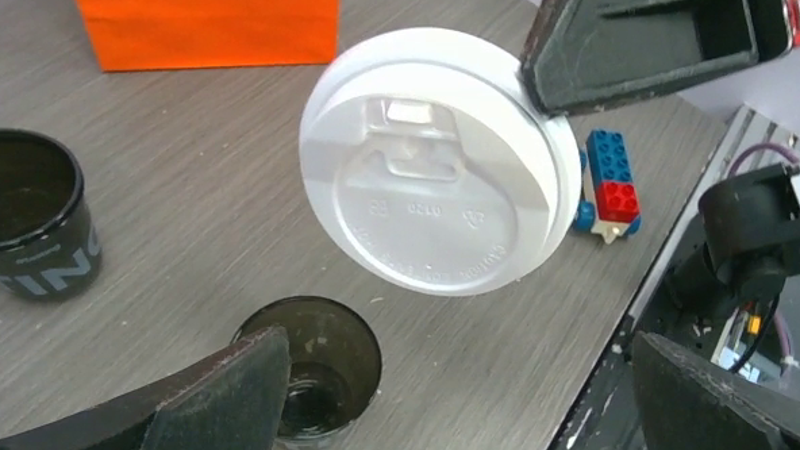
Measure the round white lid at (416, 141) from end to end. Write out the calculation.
Actual size ≈ 8.5 cm
Edges: (345, 54), (525, 273)
Size in the image = √((525 − 345)² + (273 − 54)²) = 283 px
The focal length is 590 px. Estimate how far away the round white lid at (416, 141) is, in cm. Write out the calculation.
Depth = focal length × actual size / size in the image = 590 × 8.5 / 283 = 17.7 cm
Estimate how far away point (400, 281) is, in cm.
20.8
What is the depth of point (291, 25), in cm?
53.9
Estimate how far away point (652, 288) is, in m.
0.546
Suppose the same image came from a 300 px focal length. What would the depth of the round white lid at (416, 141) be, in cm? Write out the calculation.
Depth = focal length × actual size / size in the image = 300 × 8.5 / 283 = 9.0 cm
